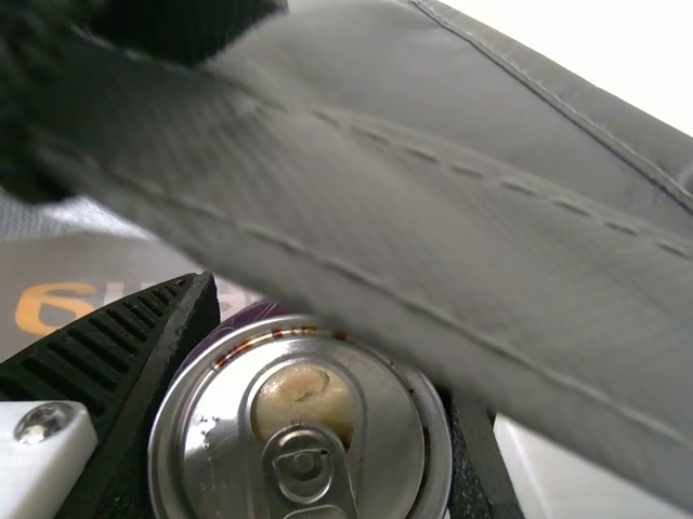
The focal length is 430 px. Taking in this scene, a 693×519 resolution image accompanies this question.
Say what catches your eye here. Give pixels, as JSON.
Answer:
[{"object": "can", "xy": [298, 434]}]

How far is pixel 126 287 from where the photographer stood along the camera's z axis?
0.868 feet

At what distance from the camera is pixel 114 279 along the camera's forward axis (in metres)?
0.27

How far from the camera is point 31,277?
0.26 metres

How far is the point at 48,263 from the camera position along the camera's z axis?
26.6 cm

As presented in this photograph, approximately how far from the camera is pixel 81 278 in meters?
0.26
